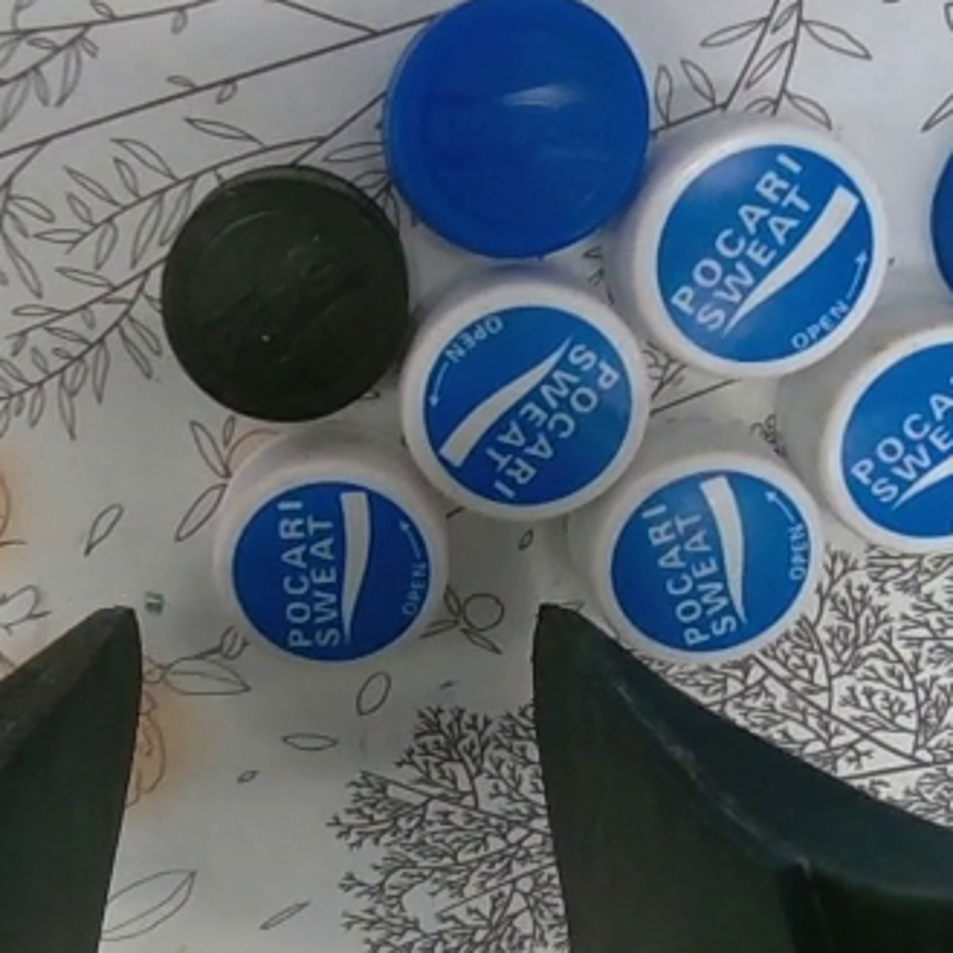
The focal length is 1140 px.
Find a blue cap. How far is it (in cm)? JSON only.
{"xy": [514, 117], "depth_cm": 12.5}
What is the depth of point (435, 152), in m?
0.127
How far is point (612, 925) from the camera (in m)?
0.105
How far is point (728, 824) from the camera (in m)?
0.080
